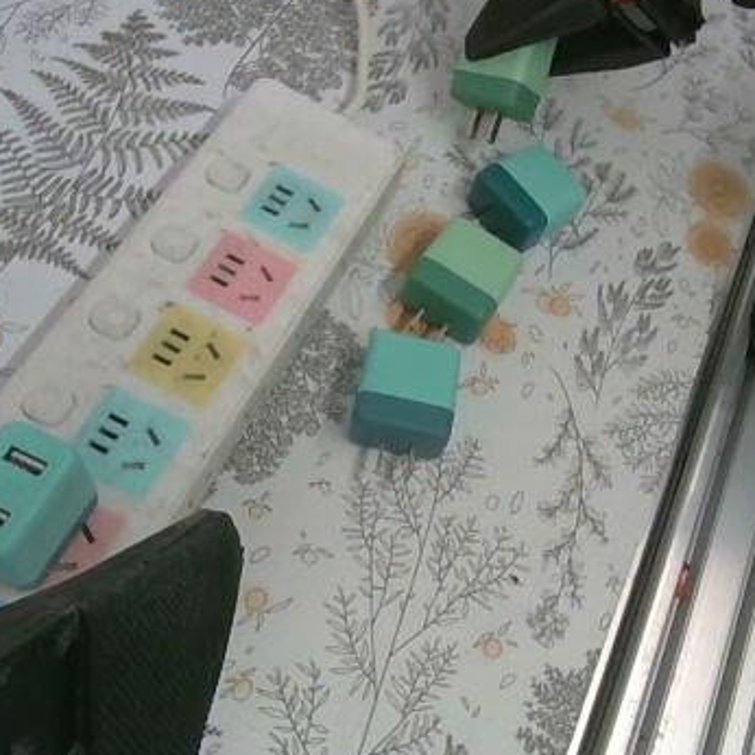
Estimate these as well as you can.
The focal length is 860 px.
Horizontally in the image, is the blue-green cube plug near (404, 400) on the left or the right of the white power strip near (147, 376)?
right
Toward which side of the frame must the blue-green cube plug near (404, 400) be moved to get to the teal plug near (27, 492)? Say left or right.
left
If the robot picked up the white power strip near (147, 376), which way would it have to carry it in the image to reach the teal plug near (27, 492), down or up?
down
